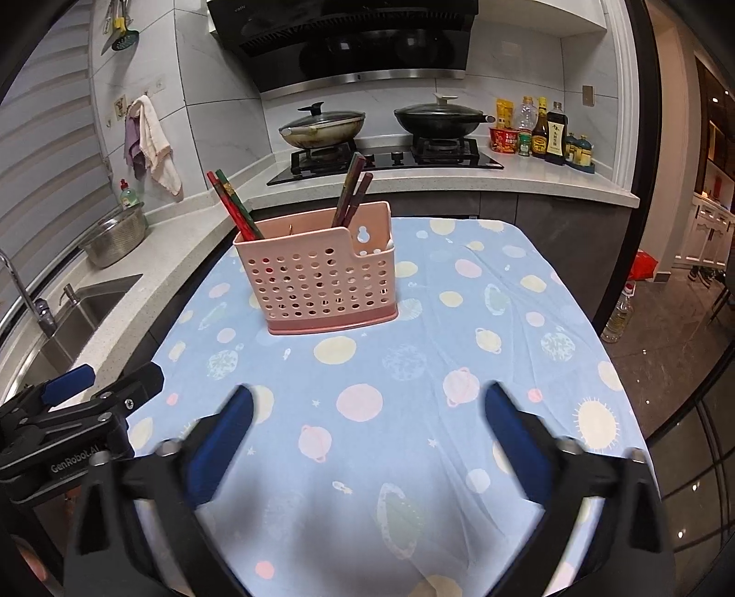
Q: depth check: the spot at pixel (296, 430) vs the spot at pixel (458, 191), which is farther
A: The spot at pixel (458, 191).
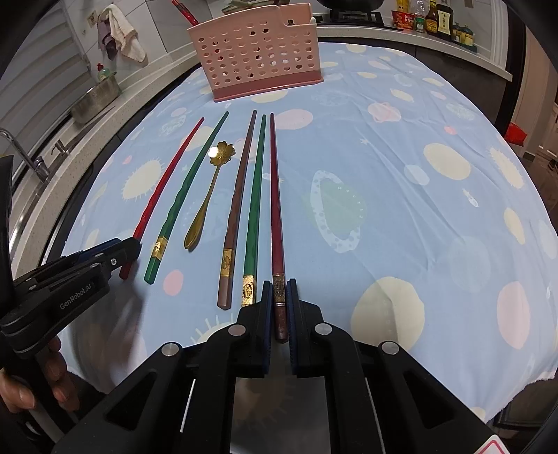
Q: depth check: the spot at pixel (210, 96) vs the spot at pixel (129, 348), which is farther
A: The spot at pixel (210, 96).
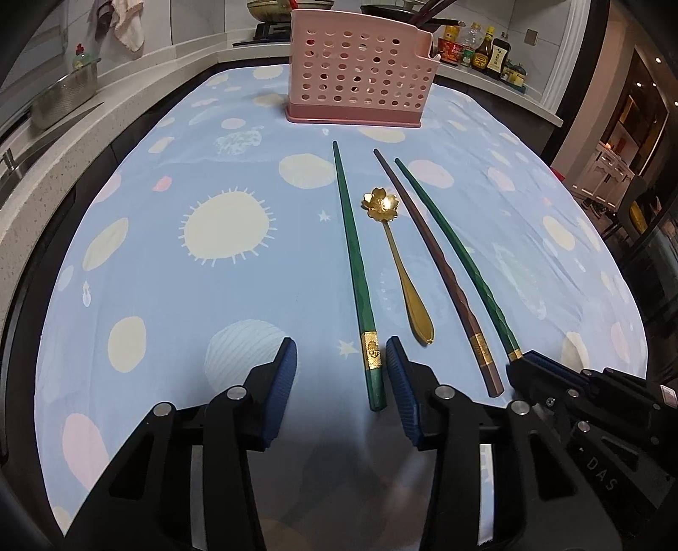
Q: depth check: the spot at pixel (303, 352) vs the spot at pixel (525, 168), which is farther
A: The spot at pixel (525, 168).
